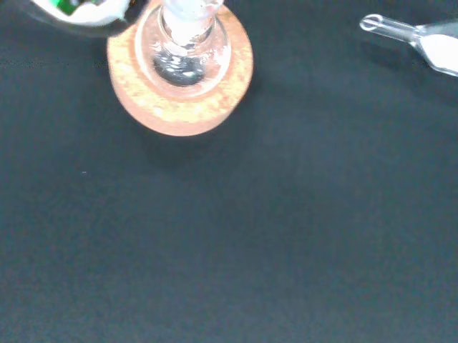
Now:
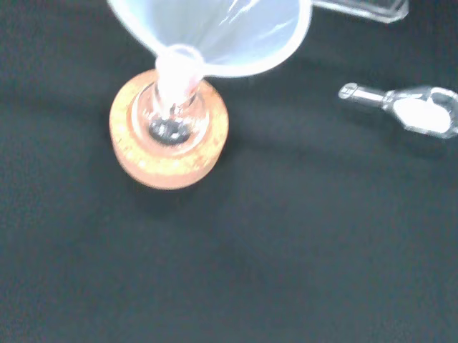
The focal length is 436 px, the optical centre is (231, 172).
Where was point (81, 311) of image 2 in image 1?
[81, 278]
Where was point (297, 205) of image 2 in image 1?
[327, 159]
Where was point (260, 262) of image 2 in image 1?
[284, 224]
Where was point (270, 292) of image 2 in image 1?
[294, 258]
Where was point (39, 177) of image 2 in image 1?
[25, 119]
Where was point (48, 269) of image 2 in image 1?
[40, 229]
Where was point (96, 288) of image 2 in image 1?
[98, 252]
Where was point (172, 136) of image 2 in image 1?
[187, 75]
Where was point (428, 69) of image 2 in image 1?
out of view
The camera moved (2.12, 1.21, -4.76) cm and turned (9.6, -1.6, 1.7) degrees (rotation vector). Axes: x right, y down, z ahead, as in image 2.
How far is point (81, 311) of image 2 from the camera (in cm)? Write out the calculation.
Same point in image 1: (81, 278)
Lens distortion: small
Without the rotation = (81, 278) rotated by (-9.6, 1.6, -1.7) degrees = (91, 363)
Disparity in y = 363 - 311 = 52 px
Pixels from centre = 363 - 172 = 191 px
Depth = (focal length * move down - pixels from centre * move ahead) / disparity = (436 * 1.21 - 191 * (-4.76)) / 52 = (527.56 - (-909.16)) / 52 = 1436.72 / 52 = 27.6 cm
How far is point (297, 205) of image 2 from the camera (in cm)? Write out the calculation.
Same point in image 1: (327, 159)
Lens distortion: small
Without the rotation = (327, 159) rotated by (-9.6, 1.6, -1.7) degrees = (341, 230)
Disparity in x = 341 - 297 = 44 px
Pixels from centre = 341 - 231 = 110 px
Depth = (focal length * move right - pixels from centre * move ahead) / disparity = (436 * 2.12 - 110 * (-4.76)) / 44 = (924.32 - (-523.6)) / 44 = 1447.92 / 44 = 32.9 cm
